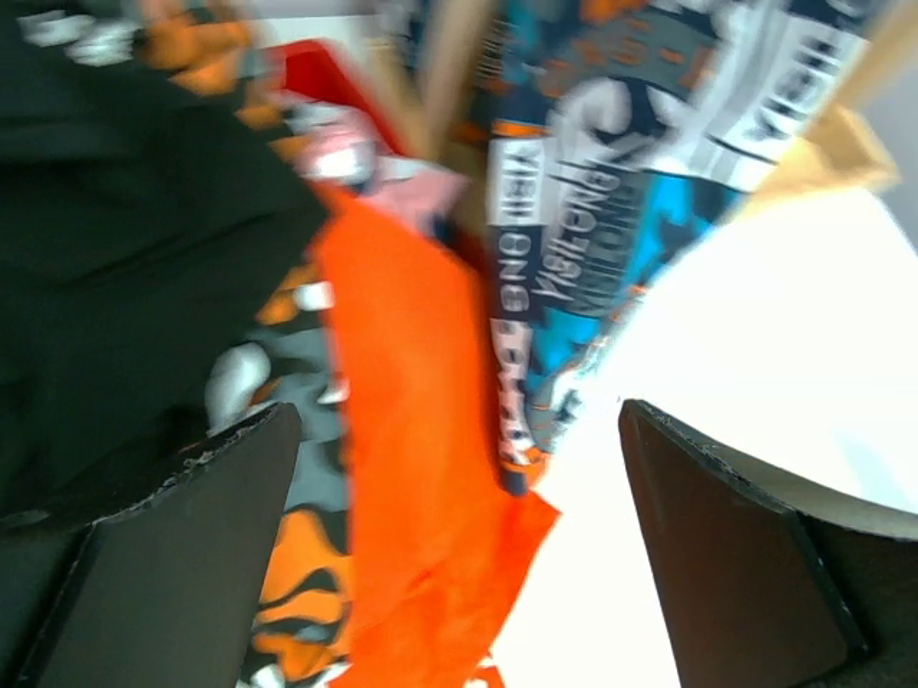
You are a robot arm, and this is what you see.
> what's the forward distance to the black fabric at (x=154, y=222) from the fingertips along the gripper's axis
0.116 metres
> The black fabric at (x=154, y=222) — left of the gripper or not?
yep
